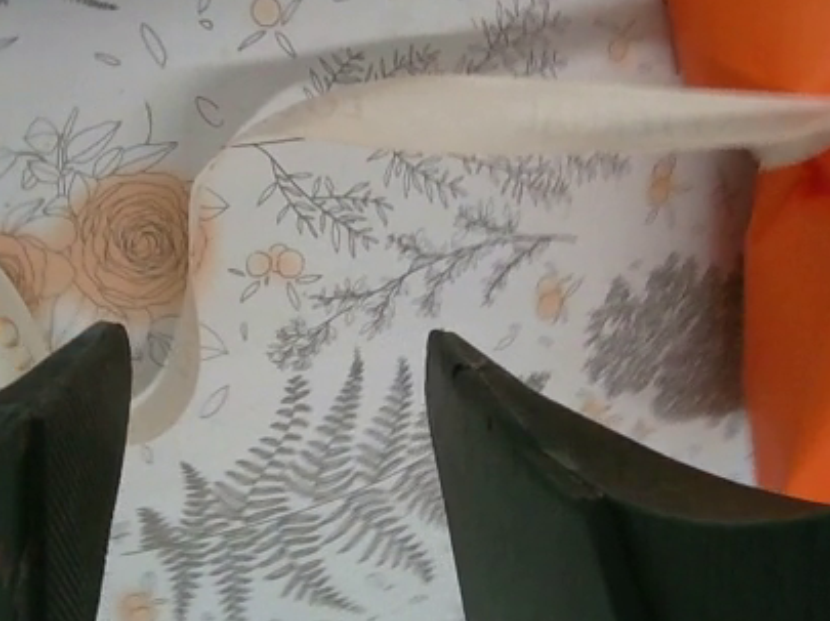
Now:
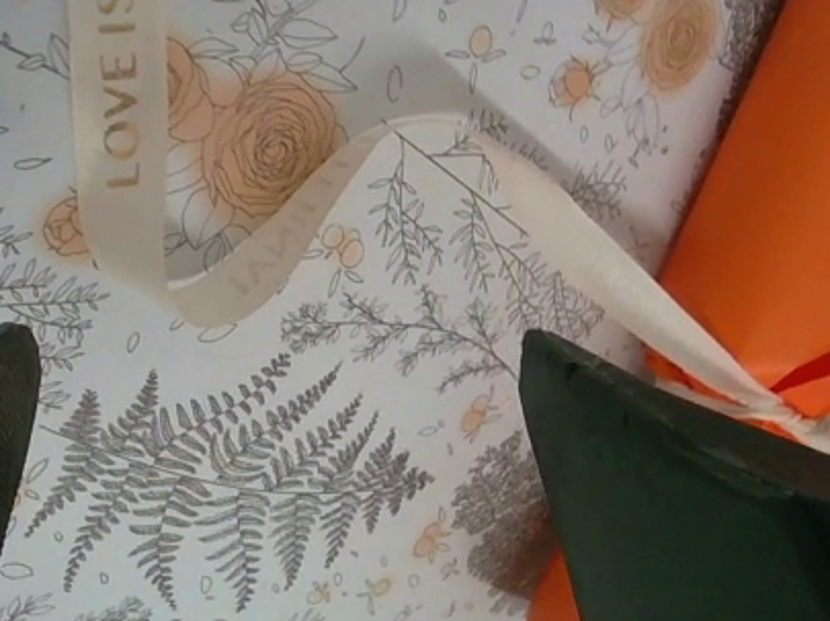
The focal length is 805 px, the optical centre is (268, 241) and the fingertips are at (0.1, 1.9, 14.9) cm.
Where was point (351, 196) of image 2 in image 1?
[246, 223]
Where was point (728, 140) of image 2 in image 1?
out of view
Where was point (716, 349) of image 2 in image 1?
[745, 100]
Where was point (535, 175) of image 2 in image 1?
[412, 82]
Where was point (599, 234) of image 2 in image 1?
[526, 87]
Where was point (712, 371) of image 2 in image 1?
[764, 122]
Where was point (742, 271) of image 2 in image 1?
out of view
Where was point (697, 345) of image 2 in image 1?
[722, 111]
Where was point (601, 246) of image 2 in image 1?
[534, 97]
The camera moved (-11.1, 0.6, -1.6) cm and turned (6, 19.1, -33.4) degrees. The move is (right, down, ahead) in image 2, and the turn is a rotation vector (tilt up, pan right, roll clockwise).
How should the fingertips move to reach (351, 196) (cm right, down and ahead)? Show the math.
Match in image 1: (246, 223)
Lens distortion: small
With the camera's turn undone = (246, 223) rotated by (-6, -19.1, 33.4) degrees = (-30, 215)
Parallax in x = -30 − 351 = -381 px
Pixels from centre = -30 − 268 = -298 px
Depth = (focal length × move right − pixels from centre × move ahead) / parallax = (805 × (-11.1) − (-298) × (-1.6)) / (-381) = (-8935.5 − 476.8) / (-381) = -9412.3 / (-381) = 24.7 cm
Right of the camera = (x − centre x) × depth / focal length = (351 − 268) × 24.7 / 805 = 2.5 cm
Down from the camera = (y − centre y) × depth / focal length = (196 − 241) × 24.7 / 805 = -1.4 cm
From the fingertips = (right, down, depth) − fingertips = (2.5, -1.4, 24.7) − (0.1, 1.9, 14.9) = (2.4, -3.3, 9.8) cm
If I closed now, would that point be between the fingertips? no
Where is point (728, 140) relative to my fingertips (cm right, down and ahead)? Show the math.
Match in image 1: out of view, so can't triangulate
Depth ≈ 31.7 cm
Right of the camera ≈ 18.3 cm
Down from the camera ≈ -4.0 cm
From the fingertips = (right, down, depth) − fingertips = (18.3, -4.0, 31.7) − (0.1, 1.9, 14.9) = (18.2, -5.9, 16.8) cm
If I closed now, would that point be between the fingertips? no
